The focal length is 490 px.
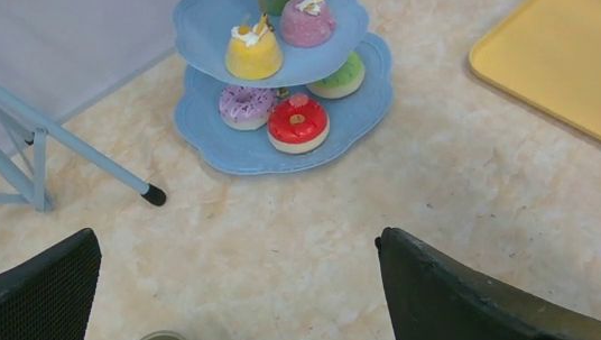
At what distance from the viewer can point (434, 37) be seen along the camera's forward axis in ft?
2.018

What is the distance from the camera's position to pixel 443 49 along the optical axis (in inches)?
23.70

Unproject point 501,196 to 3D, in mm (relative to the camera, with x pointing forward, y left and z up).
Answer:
(486, -189, -26)

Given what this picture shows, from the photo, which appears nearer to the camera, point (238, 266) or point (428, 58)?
point (238, 266)

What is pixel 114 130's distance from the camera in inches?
24.02

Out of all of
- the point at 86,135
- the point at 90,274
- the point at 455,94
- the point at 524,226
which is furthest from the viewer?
the point at 86,135

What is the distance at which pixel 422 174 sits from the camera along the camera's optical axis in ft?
1.677

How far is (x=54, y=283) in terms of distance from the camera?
4.13 inches

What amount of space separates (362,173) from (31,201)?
1.216 feet

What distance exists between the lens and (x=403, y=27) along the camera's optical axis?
633 mm

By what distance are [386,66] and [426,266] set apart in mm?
487

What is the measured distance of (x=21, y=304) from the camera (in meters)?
0.089

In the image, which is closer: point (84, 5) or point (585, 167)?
point (585, 167)

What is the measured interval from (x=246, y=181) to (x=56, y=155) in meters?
0.268

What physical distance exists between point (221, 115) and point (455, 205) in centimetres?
28.0

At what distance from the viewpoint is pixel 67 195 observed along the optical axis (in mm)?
561

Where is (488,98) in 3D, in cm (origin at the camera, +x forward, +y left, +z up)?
(55.3, -20.0, 7.7)

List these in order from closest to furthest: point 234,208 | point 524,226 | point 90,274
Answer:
1. point 90,274
2. point 524,226
3. point 234,208

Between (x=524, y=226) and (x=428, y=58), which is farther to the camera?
(x=428, y=58)

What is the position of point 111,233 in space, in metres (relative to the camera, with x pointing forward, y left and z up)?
(0.522, 0.213, -0.072)

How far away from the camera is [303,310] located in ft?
1.471

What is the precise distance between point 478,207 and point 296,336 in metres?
0.211

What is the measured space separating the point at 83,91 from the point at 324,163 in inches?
14.68
